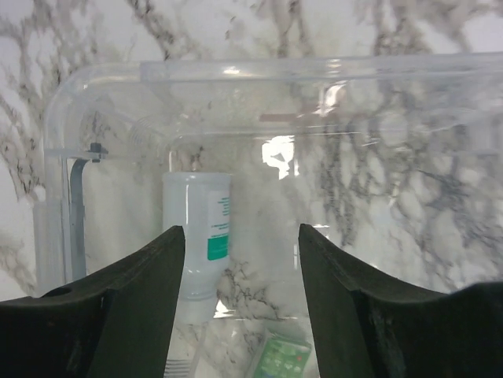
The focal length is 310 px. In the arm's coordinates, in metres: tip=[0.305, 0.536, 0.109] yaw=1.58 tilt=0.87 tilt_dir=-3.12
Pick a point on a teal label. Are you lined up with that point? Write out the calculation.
Teal label: at (218, 248)
Going straight down, the gripper lands at: (247, 215)
Gap right in the image ~ -0.017 m
Gap up in the image ~ -0.017 m
Image right, in the arm's axes = (cos(yaw), sin(yaw)) = (cos(1.58), sin(1.58)) = (-0.009, 1.000)
Image up, in the arm's axes = (-sin(yaw), cos(yaw)) = (-1.000, -0.009)
Move = gap right * image right + gap up * image up = -0.017 * (-0.009, 1.000) + (-0.017) * (-1.000, -0.009) = (0.017, -0.017) m
Target = tip + move = (0.305, 0.536) + (0.017, -0.017) = (0.322, 0.519) m
Distance to move = sqrt(0.017**2 + (-0.017)**2) = 0.024 m
Lined up (within 0.02 m)? 0.024 >= 0.02, so no
